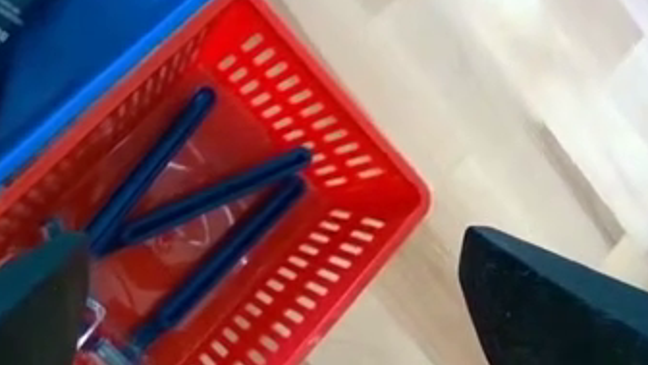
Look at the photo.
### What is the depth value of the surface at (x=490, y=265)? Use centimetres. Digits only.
11.2

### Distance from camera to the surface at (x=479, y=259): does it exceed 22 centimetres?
No.

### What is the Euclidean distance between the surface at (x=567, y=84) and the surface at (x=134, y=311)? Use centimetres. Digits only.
25.3

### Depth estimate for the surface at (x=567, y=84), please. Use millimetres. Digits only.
354

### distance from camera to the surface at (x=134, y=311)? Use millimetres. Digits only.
254

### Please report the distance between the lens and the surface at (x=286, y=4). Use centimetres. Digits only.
29.1

